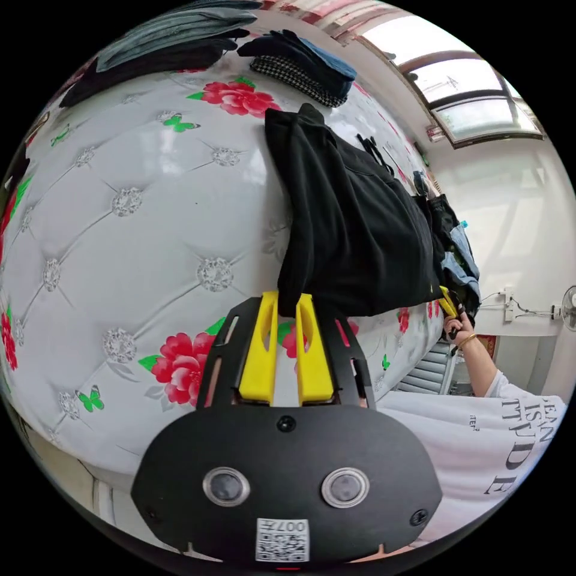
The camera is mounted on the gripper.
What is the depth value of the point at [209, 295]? About 16.9 cm
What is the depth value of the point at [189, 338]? About 15.8 cm
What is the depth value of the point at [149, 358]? About 13.4 cm
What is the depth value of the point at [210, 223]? About 16.7 cm
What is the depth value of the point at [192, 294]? About 16.0 cm
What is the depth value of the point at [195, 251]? About 16.0 cm
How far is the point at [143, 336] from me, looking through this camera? About 13.2 cm
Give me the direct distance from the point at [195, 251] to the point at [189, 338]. About 9.2 cm
